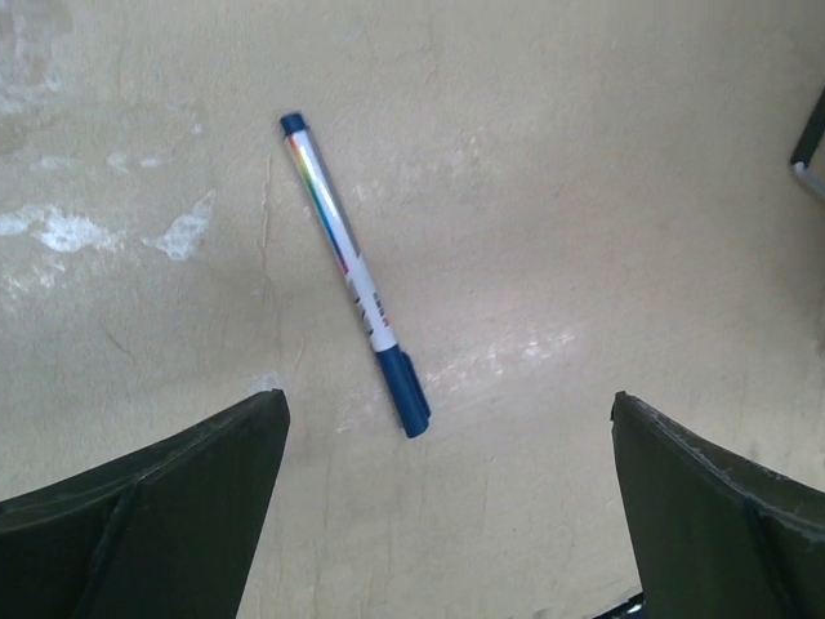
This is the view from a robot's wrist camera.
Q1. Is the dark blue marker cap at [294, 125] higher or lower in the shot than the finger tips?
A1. In the shot, the dark blue marker cap at [294, 125] appears higher than the finger tips.

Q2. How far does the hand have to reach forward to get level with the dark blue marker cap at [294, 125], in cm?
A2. Around 11.6 cm to go.

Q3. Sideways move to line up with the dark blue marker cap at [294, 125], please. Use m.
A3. That's 0.062 m to the left.

